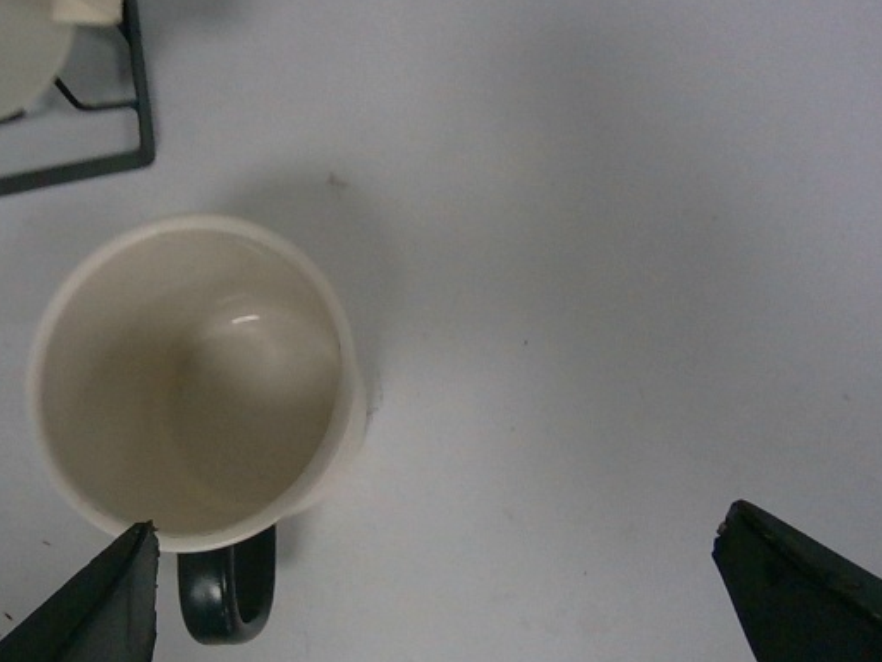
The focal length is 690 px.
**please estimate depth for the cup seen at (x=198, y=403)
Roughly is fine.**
28 cm from the camera.

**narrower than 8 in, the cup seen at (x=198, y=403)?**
yep

